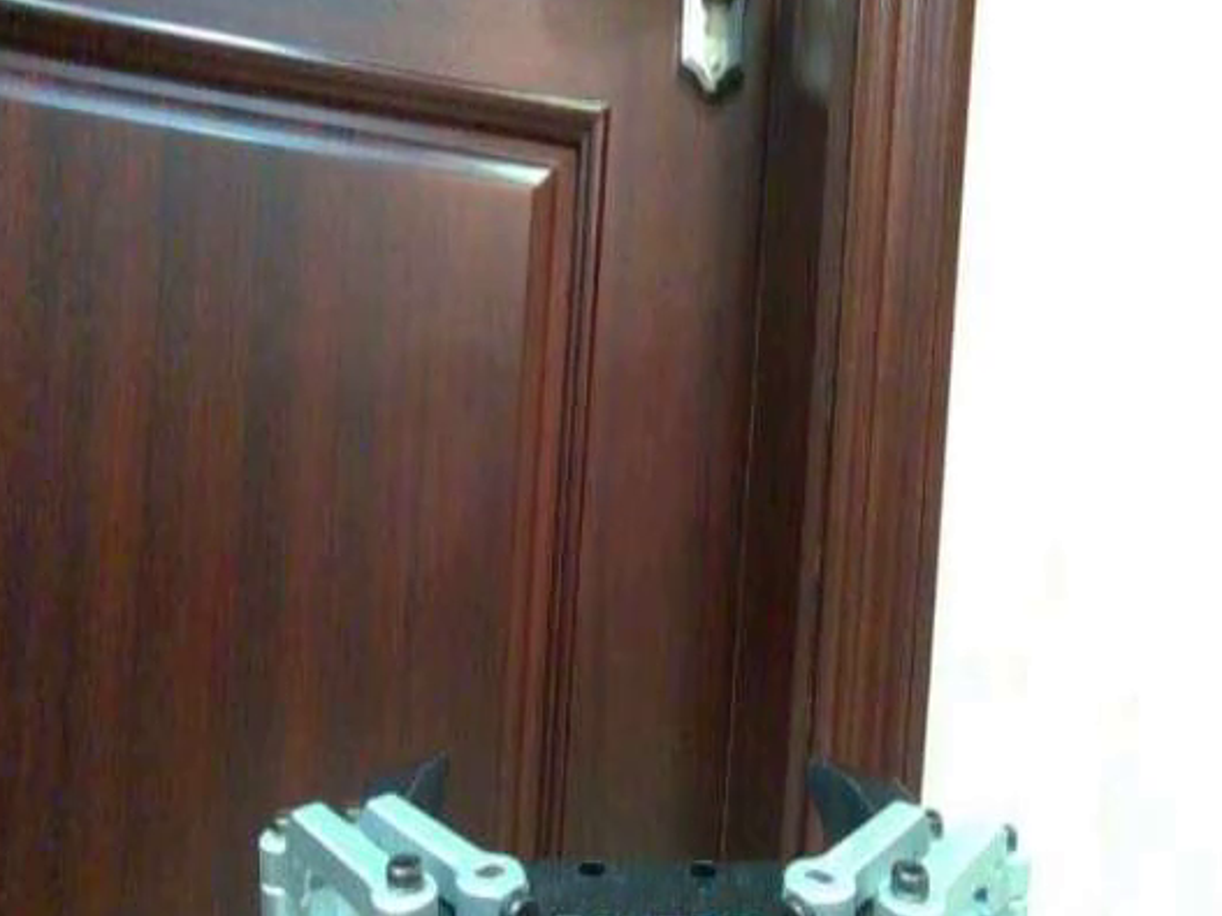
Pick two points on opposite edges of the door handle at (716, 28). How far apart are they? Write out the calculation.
True span ≈ 4.3 cm
Opposite edges: (680, 27), (742, 30)
Span in the image = √((742 - 680)² + (30 - 27)²) = 62 px
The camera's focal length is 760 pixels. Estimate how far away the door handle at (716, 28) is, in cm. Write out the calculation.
Distance = focal length · true span / span in the image = 760 · 4.3 / 62 = 52.7 cm
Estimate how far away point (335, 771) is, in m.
0.50
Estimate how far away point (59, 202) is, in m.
0.47
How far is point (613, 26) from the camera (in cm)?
51.6
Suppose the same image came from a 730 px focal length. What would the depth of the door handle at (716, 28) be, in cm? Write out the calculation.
Distance = focal length · true span / span in the image = 730 · 4.3 / 62 = 50.6 cm
